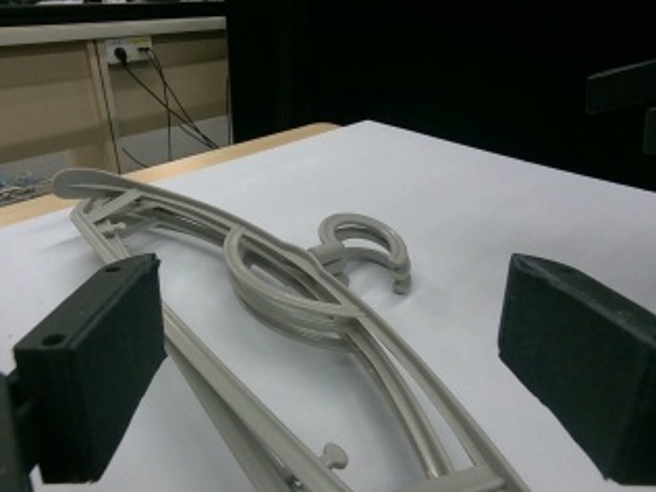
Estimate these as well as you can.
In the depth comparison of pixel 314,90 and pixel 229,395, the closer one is pixel 229,395.
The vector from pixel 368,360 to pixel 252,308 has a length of 3.1 inches.
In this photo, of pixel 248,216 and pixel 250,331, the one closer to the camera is pixel 250,331.
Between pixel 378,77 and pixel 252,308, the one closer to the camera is pixel 252,308.
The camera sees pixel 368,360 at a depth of 10.1 inches.
